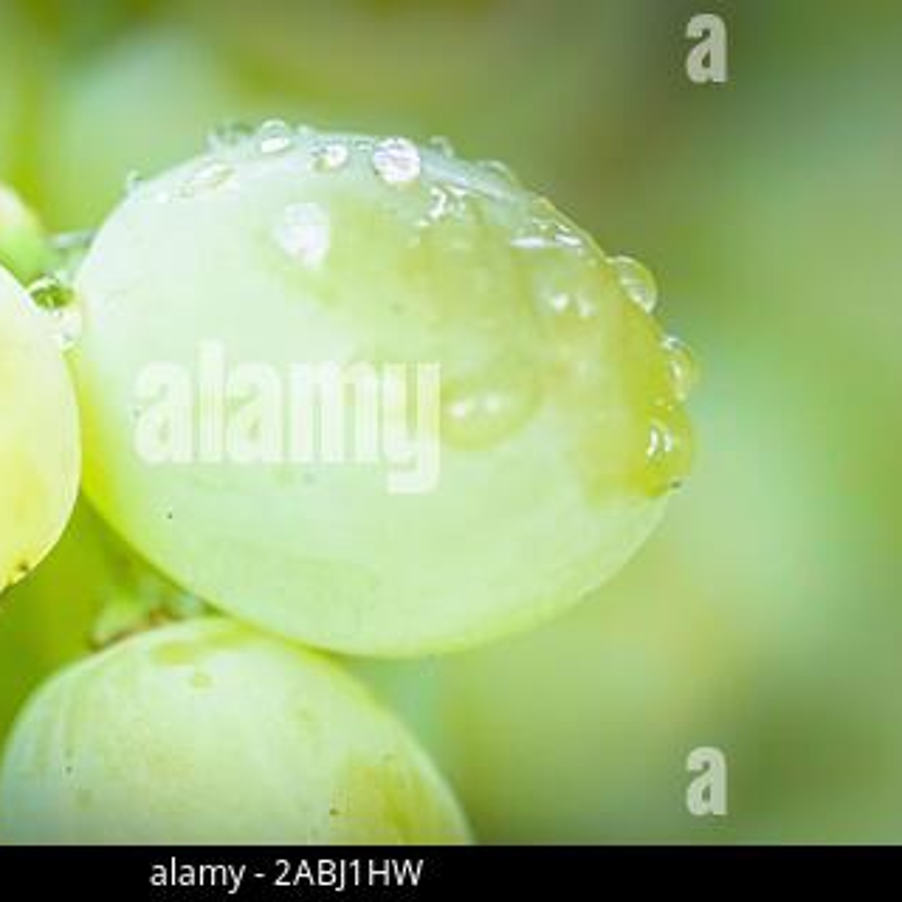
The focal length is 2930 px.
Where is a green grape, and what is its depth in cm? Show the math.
Pixel: (379, 297)
Edge pixels: (80, 297), (672, 483)
Size in the image = √((672 - 80)² + (483 - 297)²) = 621 px
Real size ≈ 2.3 cm
Depth = focal length · real size / size in the image = 2930 · 2.3 / 621 = 10.9 cm
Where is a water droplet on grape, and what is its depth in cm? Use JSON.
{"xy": [486, 410], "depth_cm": 10.9}
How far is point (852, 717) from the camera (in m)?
0.124
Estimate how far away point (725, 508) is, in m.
0.124
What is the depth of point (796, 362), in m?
0.125
